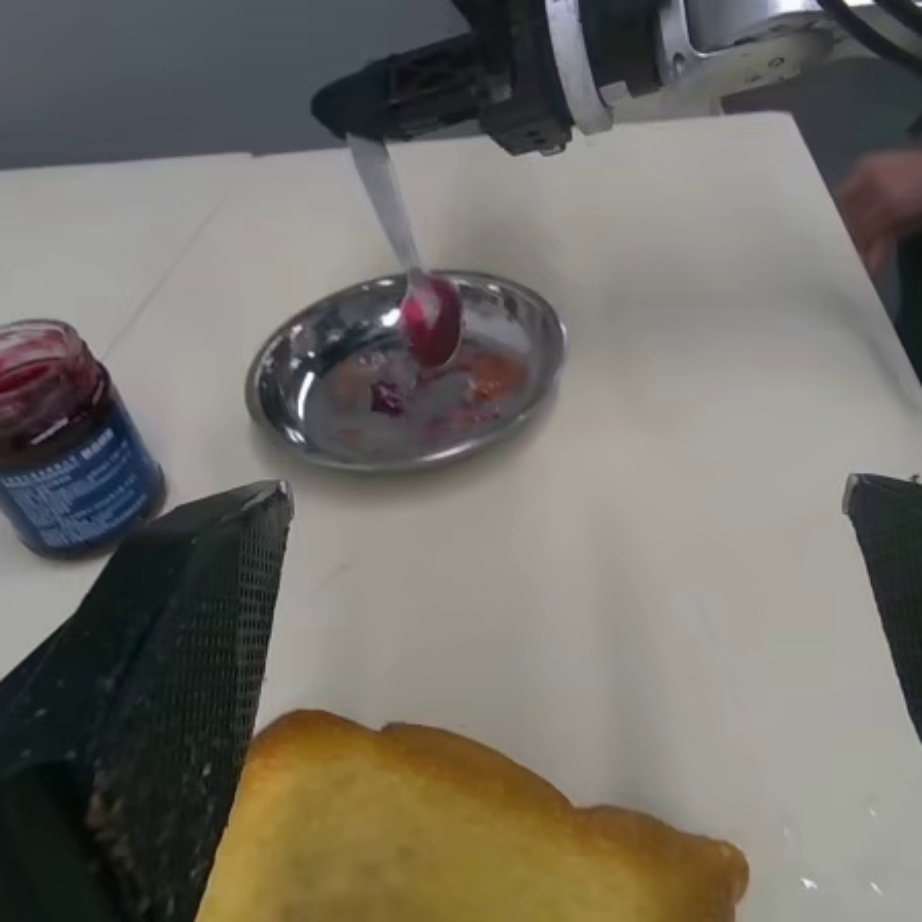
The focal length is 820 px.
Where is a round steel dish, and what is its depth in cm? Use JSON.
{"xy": [336, 387], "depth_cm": 37.1}
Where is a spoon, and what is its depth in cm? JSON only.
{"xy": [429, 309], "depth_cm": 34.8}
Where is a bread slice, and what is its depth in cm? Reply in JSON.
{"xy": [402, 824], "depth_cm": 20.6}
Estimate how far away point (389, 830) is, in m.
0.205
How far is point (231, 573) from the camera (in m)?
0.080
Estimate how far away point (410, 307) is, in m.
0.351
